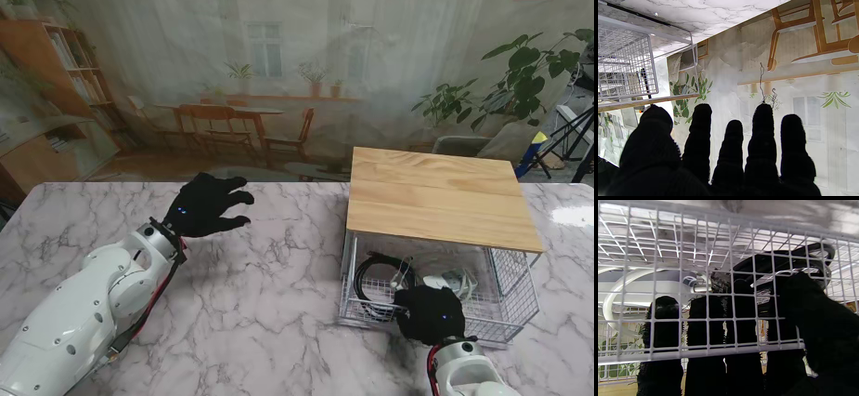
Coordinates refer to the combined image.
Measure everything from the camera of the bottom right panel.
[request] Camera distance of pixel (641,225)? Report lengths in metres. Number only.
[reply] 0.143
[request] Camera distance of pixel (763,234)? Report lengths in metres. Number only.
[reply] 0.152
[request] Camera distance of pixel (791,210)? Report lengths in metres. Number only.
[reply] 0.130
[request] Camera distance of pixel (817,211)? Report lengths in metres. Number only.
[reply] 0.130
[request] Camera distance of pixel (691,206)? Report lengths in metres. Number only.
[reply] 0.124
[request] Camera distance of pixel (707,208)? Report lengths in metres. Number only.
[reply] 0.127
